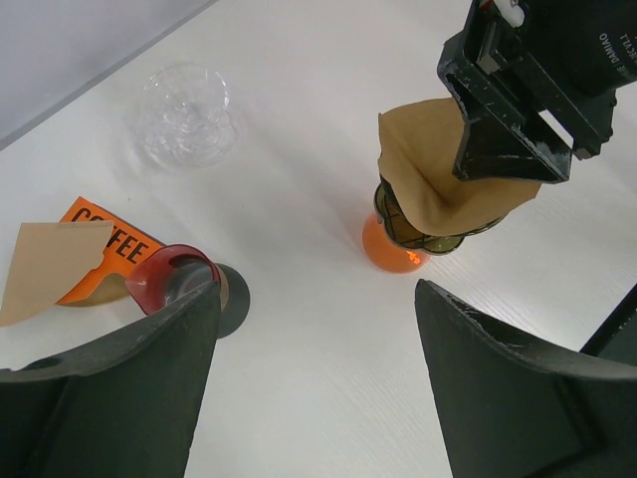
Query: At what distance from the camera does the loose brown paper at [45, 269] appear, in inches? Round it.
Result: Close to 16 in.
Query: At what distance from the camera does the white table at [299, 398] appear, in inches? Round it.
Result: Close to 17 in.
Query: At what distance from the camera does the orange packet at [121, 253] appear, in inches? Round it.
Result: Close to 17 in.
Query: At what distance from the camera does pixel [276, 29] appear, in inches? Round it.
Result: Close to 23 in.
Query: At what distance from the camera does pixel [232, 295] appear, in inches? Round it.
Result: Close to 17 in.
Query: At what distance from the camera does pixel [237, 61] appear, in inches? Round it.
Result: Close to 22 in.
